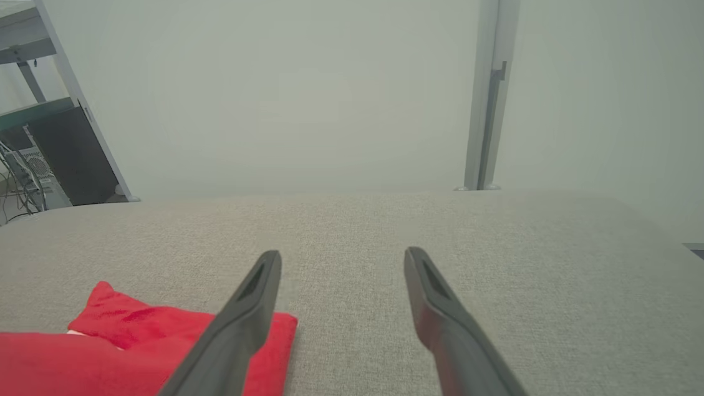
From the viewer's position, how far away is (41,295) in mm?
290

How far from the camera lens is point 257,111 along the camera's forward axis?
747 mm

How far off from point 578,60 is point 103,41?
102.6 cm

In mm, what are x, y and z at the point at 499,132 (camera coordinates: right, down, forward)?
(315, -139, 695)

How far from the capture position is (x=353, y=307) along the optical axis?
24.6 cm

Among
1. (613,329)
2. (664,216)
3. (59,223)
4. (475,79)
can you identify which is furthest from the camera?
(664,216)

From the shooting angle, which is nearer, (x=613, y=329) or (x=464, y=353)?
(x=464, y=353)

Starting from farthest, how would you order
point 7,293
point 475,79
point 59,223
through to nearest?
1. point 475,79
2. point 59,223
3. point 7,293

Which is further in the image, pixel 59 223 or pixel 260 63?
pixel 260 63

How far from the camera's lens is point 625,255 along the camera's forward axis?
29.8cm

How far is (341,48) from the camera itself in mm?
667

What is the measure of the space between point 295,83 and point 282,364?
63.6cm

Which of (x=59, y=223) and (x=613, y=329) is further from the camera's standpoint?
(x=59, y=223)

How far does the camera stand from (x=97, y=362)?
0.174 metres

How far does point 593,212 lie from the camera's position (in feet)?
1.265

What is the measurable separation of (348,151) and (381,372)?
0.608 metres

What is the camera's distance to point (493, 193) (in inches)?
17.27

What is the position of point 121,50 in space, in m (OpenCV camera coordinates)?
(-0.546, -0.348, 0.727)

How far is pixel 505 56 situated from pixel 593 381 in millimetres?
610

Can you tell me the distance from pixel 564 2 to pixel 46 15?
111.2 cm

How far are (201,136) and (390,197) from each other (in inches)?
23.15

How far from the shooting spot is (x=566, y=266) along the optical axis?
0.927 ft

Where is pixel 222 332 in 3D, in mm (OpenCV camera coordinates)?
(-31, 32, 68)
